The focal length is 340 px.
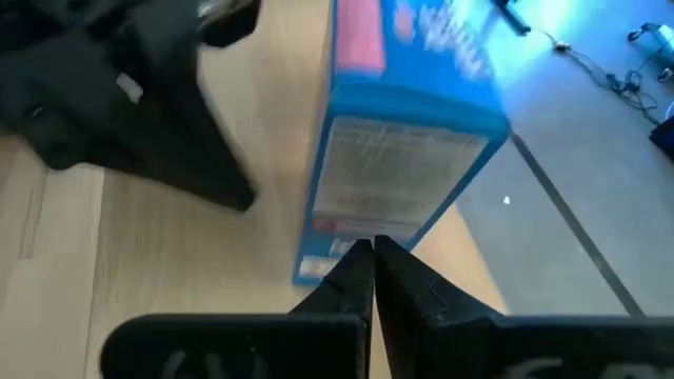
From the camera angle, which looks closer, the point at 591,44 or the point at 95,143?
the point at 95,143

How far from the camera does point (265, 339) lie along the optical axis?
0.115ft

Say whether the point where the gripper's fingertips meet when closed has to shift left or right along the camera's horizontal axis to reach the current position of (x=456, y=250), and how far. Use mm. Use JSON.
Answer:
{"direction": "right", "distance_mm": 63}

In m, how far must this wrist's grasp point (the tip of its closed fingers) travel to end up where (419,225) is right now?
0.021

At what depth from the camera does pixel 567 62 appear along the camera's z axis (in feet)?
8.090

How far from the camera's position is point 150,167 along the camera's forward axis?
12.5 cm

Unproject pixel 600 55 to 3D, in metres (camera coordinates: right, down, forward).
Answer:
(1.980, -1.026, 2.599)

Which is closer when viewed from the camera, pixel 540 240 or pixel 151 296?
pixel 151 296

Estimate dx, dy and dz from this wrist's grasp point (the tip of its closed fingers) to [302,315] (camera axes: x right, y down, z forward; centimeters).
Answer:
(-1.5, -0.5, -7.2)

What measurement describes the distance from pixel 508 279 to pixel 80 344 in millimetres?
1439

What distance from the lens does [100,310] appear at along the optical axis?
145 millimetres

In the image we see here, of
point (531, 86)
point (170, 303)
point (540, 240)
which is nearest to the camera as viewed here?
point (170, 303)

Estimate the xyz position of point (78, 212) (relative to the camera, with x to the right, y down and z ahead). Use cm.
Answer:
(-24.7, 2.2, 31.5)

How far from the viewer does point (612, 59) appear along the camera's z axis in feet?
8.525

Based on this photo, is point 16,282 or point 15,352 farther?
point 16,282

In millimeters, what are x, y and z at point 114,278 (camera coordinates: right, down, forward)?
(-104, 41, 153)

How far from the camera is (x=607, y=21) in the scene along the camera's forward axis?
2.980m

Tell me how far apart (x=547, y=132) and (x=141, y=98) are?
2250 mm

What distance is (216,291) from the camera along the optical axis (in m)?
0.158

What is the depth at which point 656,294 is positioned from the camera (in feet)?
4.794

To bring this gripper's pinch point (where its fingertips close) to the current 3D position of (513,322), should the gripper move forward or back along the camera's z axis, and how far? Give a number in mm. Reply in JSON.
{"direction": "back", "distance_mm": 74}

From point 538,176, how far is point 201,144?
1942mm

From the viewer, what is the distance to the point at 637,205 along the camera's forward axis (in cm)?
175.2

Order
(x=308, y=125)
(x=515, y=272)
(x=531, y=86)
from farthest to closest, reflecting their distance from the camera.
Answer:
(x=531, y=86) → (x=515, y=272) → (x=308, y=125)

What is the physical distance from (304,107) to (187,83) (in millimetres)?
119

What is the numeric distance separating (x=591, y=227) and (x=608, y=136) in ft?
2.617

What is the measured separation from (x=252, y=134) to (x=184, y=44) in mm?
91
